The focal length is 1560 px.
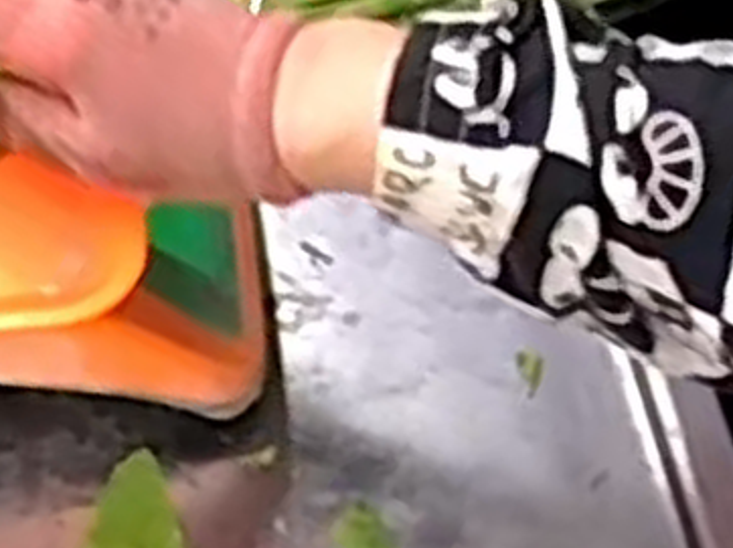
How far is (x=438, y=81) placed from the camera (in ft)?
1.482

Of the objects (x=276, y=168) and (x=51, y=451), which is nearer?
(x=276, y=168)

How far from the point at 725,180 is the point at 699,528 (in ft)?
0.663

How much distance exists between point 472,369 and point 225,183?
18.5cm

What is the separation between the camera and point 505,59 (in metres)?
0.452

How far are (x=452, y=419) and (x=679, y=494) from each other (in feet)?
0.281

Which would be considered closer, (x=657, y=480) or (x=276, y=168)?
(x=276, y=168)

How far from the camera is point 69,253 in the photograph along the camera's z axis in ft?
1.639

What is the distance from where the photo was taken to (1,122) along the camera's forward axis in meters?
0.499

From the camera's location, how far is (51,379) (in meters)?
0.547

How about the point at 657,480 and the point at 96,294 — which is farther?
the point at 657,480

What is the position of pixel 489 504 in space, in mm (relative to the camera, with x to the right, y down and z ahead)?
(44, 84, 593)

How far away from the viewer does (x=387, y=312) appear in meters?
0.638

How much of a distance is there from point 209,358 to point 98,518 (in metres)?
0.069

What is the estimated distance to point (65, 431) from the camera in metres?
0.585

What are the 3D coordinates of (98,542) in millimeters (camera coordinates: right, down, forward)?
(-95, 95, 555)

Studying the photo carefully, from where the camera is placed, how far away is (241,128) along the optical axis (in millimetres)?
464

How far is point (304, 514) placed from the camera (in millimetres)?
578

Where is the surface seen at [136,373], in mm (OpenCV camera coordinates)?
(-81, 35, 551)

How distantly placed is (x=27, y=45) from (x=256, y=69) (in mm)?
72
